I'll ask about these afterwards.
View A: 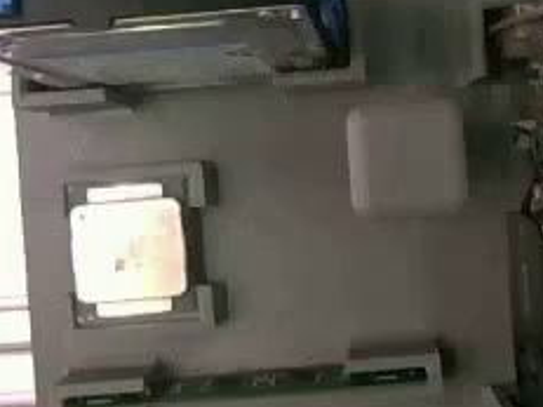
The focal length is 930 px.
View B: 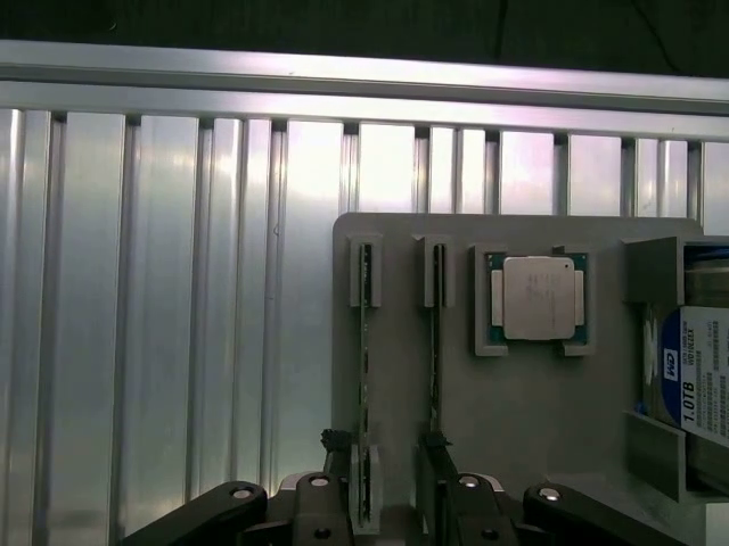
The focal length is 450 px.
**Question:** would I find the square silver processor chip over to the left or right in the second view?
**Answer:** right

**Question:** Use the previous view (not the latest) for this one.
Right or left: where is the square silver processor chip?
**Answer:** left

